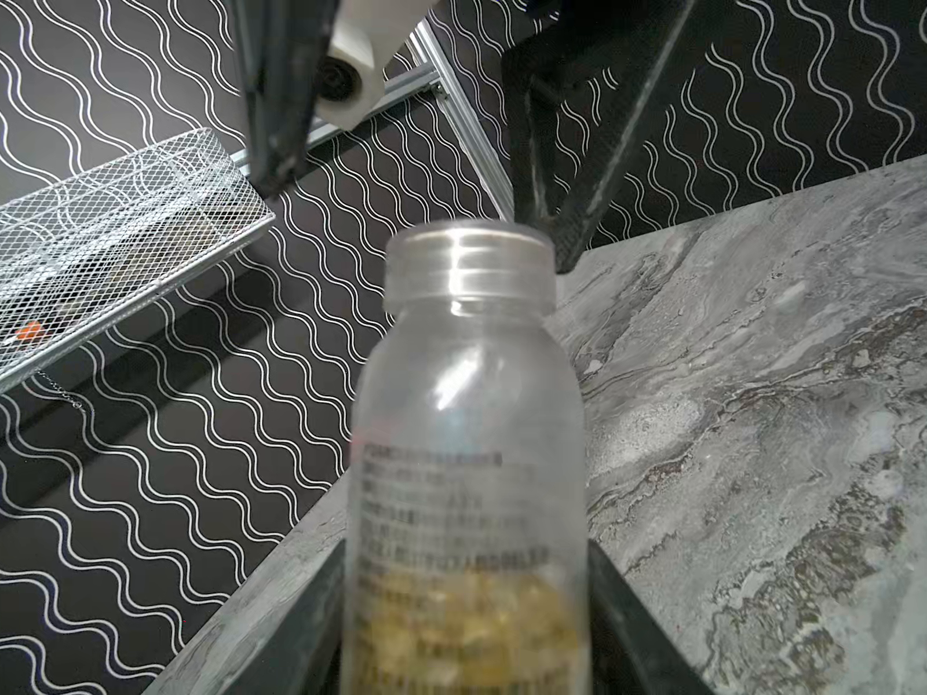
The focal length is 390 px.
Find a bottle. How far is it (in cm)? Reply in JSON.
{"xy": [465, 570], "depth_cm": 6.2}
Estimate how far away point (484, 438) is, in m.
0.07
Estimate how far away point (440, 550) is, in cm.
6.3
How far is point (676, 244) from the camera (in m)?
0.52
